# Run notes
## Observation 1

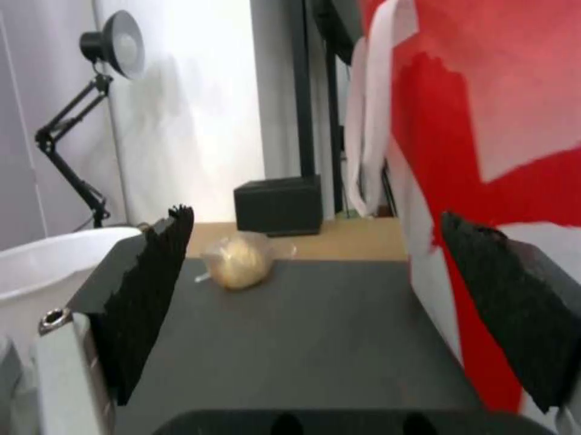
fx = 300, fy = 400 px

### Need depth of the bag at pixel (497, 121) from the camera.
about 16 cm

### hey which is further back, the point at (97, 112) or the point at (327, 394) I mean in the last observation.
the point at (97, 112)

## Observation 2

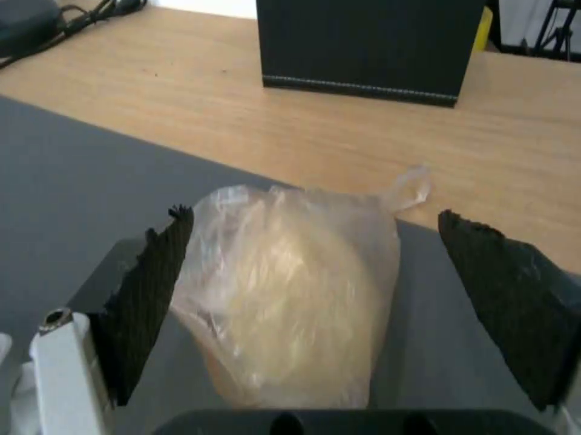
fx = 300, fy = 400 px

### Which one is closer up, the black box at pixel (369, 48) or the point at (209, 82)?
the black box at pixel (369, 48)

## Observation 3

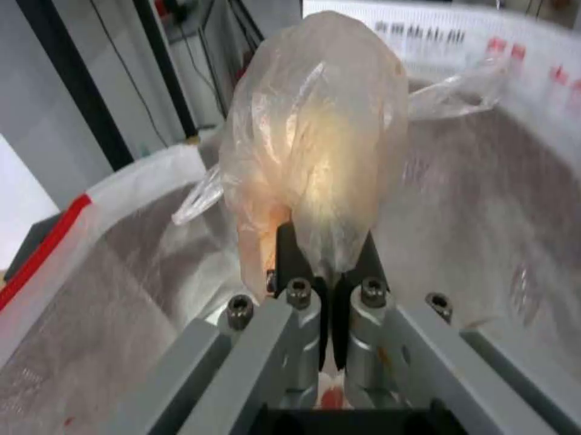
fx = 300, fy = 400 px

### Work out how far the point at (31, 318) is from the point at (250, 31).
about 238 cm

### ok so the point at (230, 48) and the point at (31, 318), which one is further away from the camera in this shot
the point at (230, 48)

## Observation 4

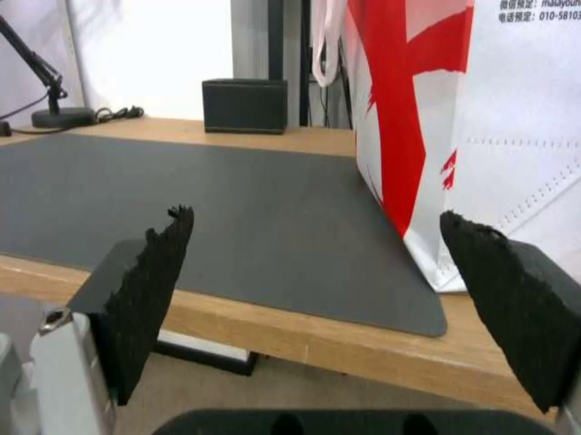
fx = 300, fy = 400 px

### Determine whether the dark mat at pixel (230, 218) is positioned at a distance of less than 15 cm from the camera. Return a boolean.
false

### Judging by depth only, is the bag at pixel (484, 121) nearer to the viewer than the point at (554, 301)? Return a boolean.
false

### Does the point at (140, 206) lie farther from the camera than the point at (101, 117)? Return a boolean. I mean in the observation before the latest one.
false

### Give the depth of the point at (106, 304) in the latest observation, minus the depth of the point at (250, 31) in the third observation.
-220 cm

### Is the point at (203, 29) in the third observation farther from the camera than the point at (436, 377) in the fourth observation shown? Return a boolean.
true

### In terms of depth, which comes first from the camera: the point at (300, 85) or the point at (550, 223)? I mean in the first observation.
the point at (550, 223)

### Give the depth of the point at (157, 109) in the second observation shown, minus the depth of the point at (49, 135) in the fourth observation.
-40 cm

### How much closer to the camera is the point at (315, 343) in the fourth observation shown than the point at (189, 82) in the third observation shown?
139 cm

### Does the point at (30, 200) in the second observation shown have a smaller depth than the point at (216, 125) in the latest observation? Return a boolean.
true

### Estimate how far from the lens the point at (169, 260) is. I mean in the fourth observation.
about 10 cm

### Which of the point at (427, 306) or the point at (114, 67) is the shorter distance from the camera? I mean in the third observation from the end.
the point at (427, 306)

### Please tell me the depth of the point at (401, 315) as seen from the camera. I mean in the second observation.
about 16 cm

